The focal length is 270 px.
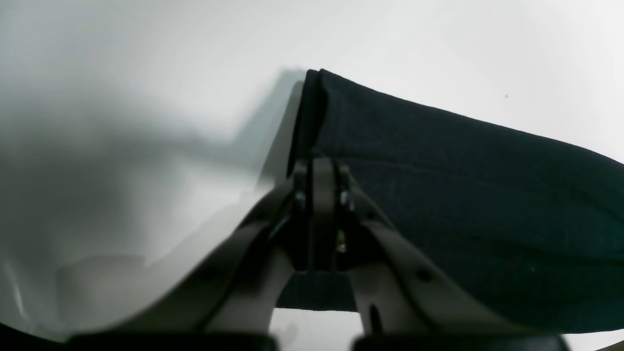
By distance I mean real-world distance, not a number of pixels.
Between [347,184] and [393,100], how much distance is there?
127 mm

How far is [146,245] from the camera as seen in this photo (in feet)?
0.631

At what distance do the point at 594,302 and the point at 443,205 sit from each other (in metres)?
0.154

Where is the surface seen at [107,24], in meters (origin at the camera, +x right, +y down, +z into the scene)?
(-0.159, -0.116, 0.197)

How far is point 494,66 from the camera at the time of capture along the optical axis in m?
0.235

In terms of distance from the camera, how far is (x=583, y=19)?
249mm

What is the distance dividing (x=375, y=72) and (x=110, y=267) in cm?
25.1

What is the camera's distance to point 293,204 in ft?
0.297

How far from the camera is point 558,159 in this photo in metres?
0.219

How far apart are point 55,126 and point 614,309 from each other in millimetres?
460

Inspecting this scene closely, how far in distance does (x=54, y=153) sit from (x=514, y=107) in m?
0.372

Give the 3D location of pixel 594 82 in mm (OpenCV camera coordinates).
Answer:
(263, -91, 246)

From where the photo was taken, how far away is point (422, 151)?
202 mm

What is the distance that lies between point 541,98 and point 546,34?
2.48 inches

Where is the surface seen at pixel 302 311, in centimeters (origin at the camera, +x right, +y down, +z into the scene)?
(-1.1, 9.8, 19.4)

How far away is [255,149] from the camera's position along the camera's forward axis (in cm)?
20.6

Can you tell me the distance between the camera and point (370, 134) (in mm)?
194

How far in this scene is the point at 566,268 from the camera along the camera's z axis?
0.694ft
